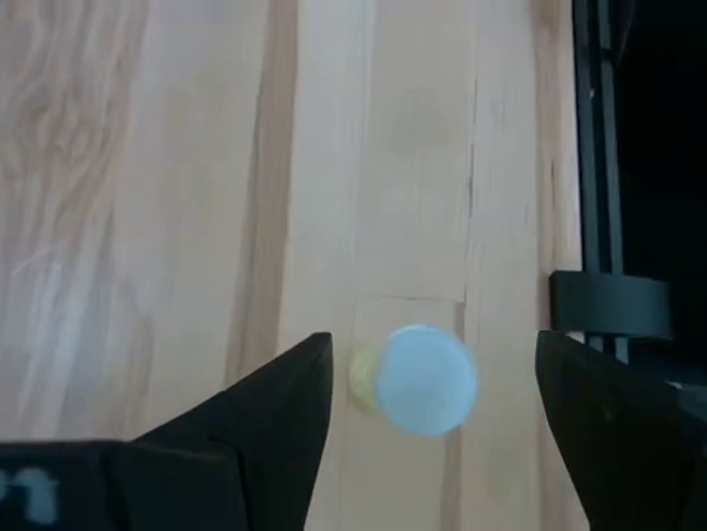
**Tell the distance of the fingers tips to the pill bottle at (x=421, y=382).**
about 0.6 inches

